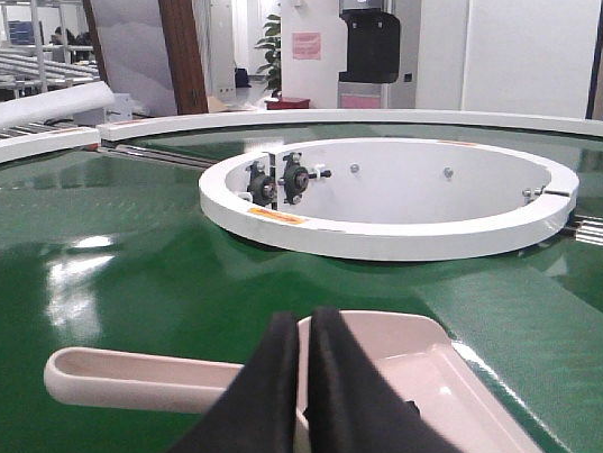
Estimate the distance from the camera to pixel column 294, row 390. In mm, please.
Answer:
101 millimetres
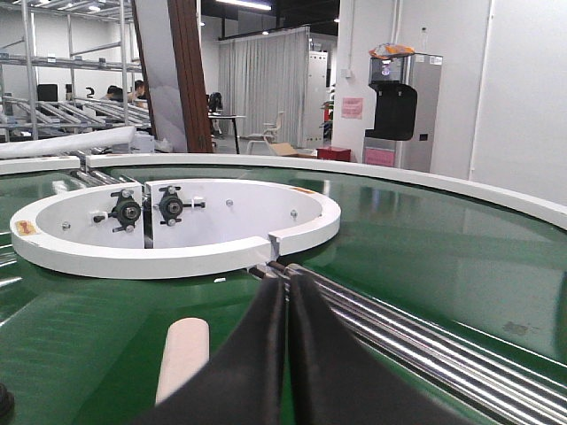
Estimate the distance from the camera to pixel column 61, row 321. In mm, please.
Answer:
514 millimetres
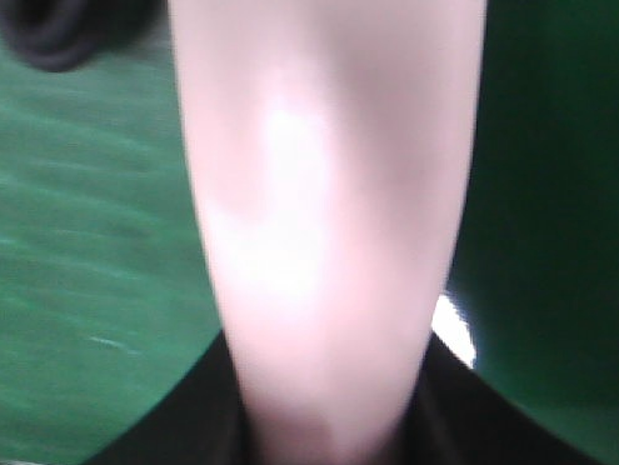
Estimate the distance from the camera to pixel column 329, row 460. In mm, please.
Answer:
91 millimetres
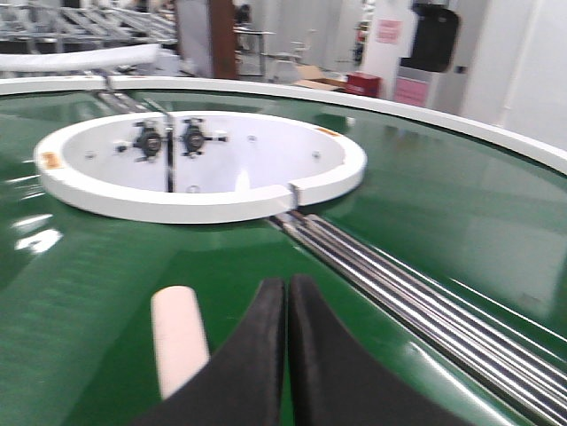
Estimate the distance from the camera to pixel column 97, row 280. In mm, please.
Answer:
509 millimetres
